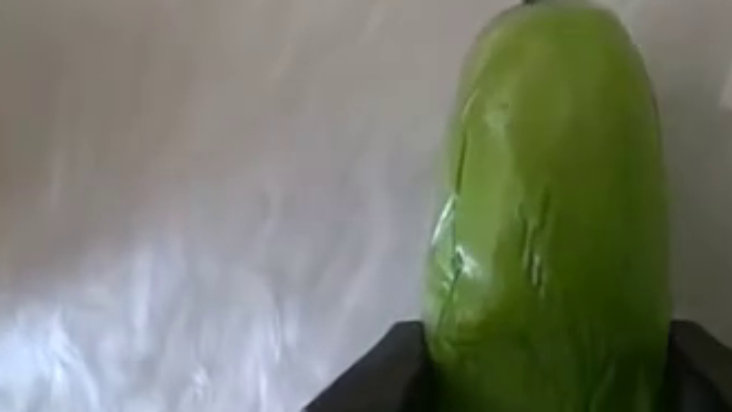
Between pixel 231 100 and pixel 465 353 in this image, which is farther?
pixel 231 100

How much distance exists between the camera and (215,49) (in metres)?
0.12

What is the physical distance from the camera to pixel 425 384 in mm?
86

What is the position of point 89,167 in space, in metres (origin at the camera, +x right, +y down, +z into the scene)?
(-0.047, -0.007, 0.134)

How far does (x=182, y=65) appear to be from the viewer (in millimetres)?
125

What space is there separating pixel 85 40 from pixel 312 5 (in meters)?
0.04

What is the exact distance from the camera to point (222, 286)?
13.3 cm

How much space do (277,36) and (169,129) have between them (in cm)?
2.5

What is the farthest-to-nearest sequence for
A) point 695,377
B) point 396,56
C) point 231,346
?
point 231,346 → point 396,56 → point 695,377

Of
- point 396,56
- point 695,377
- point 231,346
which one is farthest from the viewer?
point 231,346

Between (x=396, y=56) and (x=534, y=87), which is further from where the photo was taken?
(x=396, y=56)

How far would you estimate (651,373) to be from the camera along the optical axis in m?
0.09

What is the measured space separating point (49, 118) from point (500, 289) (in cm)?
8.9

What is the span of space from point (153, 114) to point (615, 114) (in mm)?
79

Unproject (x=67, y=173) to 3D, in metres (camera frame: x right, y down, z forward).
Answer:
(-0.052, -0.005, 0.136)

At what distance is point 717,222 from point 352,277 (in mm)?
62

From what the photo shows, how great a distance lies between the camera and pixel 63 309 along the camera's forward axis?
0.14 m

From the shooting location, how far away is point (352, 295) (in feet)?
0.42

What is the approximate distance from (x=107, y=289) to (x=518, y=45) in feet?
0.30

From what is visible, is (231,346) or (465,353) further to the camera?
(231,346)

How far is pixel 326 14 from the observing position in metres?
0.12

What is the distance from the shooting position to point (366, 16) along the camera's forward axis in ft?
0.38

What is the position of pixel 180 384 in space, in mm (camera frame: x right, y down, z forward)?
(-34, 34, 141)
